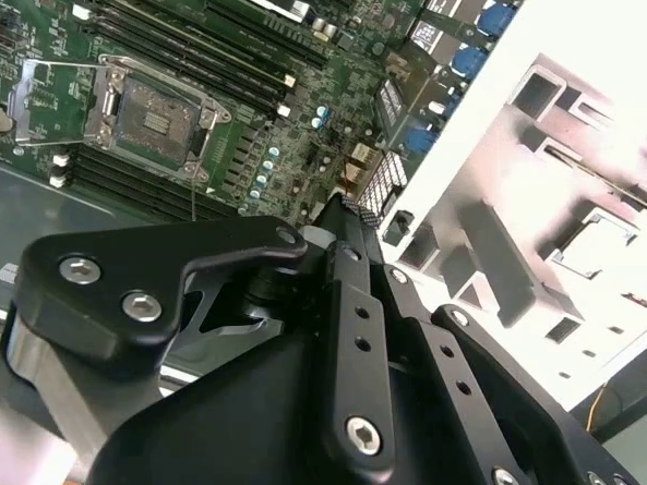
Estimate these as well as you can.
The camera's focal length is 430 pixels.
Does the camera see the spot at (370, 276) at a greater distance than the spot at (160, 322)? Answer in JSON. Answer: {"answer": true}
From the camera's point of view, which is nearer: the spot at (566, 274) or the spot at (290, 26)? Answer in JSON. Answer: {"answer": "spot at (290, 26)"}
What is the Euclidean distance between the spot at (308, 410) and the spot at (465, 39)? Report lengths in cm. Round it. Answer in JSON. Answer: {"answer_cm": 19}
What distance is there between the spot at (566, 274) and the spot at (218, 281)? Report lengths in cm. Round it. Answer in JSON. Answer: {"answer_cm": 41}
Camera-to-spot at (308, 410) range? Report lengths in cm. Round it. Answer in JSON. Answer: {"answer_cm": 7}
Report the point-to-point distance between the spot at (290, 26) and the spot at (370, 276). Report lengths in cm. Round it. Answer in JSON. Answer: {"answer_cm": 23}
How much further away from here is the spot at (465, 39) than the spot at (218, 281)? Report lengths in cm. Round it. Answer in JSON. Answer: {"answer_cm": 10}
